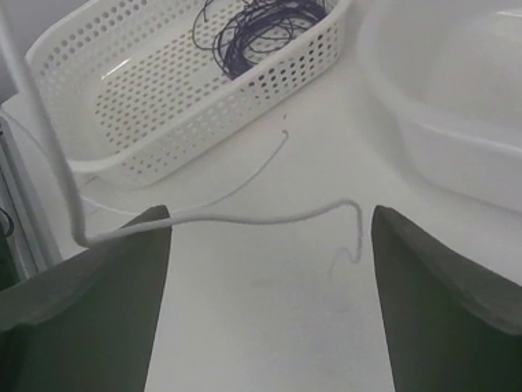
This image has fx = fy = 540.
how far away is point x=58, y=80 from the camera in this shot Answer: about 62.0 cm
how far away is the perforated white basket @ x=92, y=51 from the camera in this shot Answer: about 63.9 cm
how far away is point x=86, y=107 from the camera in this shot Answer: about 63.8 cm
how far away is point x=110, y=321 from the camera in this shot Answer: about 10.1 cm
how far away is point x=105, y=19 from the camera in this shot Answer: about 62.1 cm
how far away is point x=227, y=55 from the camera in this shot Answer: about 60.7 cm
